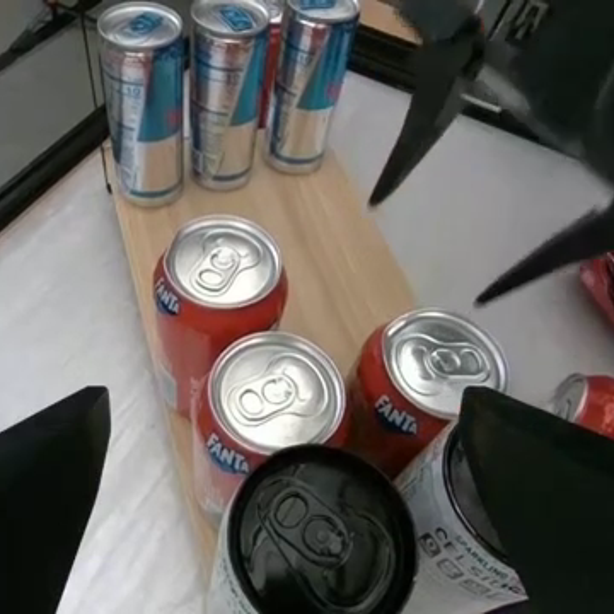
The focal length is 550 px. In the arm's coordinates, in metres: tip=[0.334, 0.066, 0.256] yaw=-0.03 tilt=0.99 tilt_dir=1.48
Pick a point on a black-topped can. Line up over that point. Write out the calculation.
Black-topped can: pixel (314, 519)
Where the gripper would land: (246, 505)
Error right in the image ≈ 0.019 m
Error up in the image ≈ -0.003 m
Image right, in the arm's axes = (cos(yaw), sin(yaw)) = (cos(-0.03), sin(-0.03)) = (1.000, -0.030)
Image up, in the arm's axes = (-sin(yaw), cos(yaw)) = (0.030, 1.000)
Move = error right * image right + error up * image up = 0.019 * (1.000, -0.030) + (-0.003) * (0.030, 1.000) = (0.019, -0.004) m
Goal = tip + move = (0.334, 0.066) + (0.019, -0.004) = (0.353, 0.062) m
Length of the move = sqrt(0.019^2 + (-0.004)^2) = 0.019 m
Lined up already (within 0.02 m)? 0.019 < 0.02, so yes
